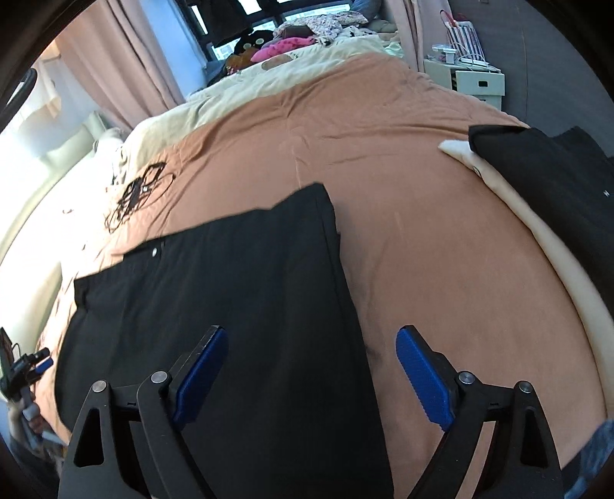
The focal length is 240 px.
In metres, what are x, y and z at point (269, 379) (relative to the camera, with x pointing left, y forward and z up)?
(0.034, 0.179, -0.095)

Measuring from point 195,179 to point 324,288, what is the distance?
545mm

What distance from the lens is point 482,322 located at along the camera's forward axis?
15.9 cm

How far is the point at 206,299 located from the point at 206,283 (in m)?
0.025

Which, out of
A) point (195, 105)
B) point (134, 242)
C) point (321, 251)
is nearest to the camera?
point (321, 251)

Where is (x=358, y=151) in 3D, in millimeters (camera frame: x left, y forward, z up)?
(-84, 374, 197)

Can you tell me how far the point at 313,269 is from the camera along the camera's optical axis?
0.230m

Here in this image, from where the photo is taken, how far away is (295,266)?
0.794 ft

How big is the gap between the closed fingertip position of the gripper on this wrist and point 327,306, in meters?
0.072

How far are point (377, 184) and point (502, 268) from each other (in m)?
0.197

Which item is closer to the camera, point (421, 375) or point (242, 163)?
point (421, 375)

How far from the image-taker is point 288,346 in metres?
0.192

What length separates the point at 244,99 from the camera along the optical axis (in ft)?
2.554

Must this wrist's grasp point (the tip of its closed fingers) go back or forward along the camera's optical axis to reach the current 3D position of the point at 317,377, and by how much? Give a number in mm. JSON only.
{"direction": "forward", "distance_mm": 37}

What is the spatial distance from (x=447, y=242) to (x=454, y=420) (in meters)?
0.205

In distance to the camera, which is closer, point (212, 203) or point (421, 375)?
point (421, 375)

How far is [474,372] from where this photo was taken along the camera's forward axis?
0.462 feet

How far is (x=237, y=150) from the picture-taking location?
1.935ft

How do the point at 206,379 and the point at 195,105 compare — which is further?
the point at 195,105

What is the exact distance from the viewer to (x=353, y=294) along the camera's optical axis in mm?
219

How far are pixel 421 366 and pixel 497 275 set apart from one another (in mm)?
168

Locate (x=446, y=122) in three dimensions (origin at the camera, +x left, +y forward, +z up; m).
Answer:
(-0.273, 0.354, 0.286)

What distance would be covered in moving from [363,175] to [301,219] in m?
0.126

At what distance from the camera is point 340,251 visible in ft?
0.834

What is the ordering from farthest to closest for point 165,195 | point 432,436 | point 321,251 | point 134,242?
1. point 165,195
2. point 134,242
3. point 321,251
4. point 432,436

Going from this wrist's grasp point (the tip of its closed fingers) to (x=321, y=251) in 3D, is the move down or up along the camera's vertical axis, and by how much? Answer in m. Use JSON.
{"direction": "up", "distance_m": 0.050}

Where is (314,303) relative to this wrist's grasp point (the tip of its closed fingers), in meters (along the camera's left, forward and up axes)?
(-0.003, 0.078, 0.003)
